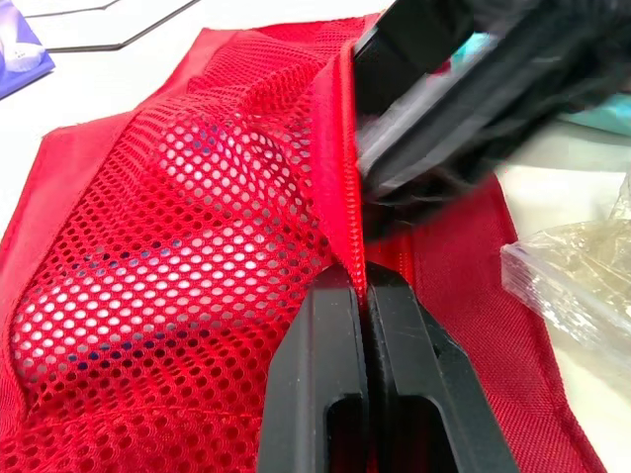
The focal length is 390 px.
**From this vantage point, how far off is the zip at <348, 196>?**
Close to 8.9 cm.

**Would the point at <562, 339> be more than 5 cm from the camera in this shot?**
Yep

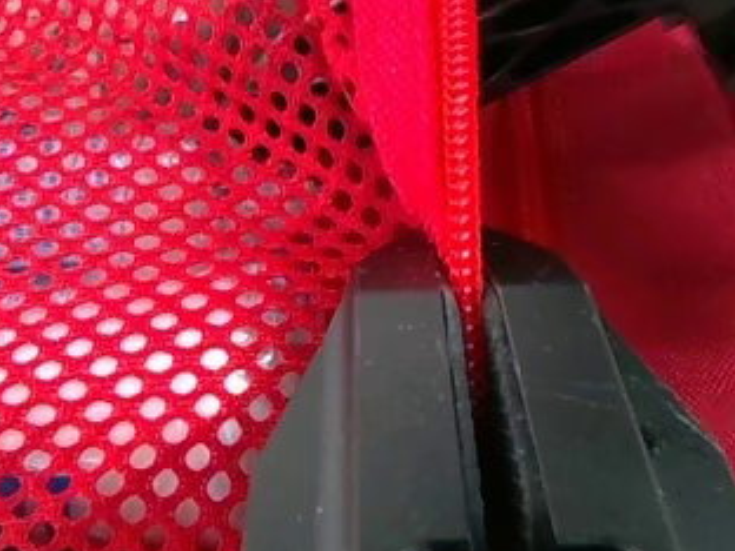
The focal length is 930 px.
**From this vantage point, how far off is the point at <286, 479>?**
Close to 6.5 cm.

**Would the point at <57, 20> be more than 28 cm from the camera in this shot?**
Nope

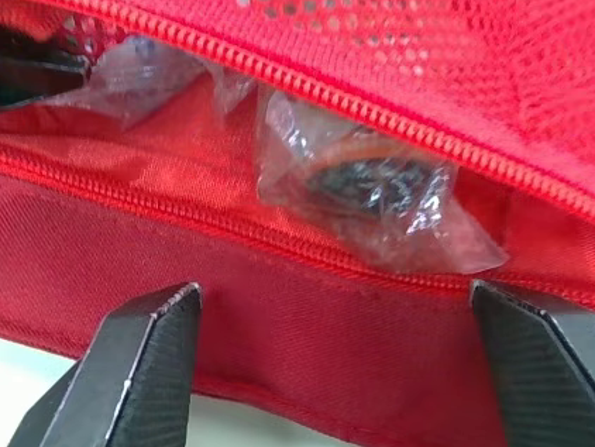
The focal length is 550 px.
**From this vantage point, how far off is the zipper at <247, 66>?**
Close to 7.9 cm.

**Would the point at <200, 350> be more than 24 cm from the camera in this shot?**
Nope

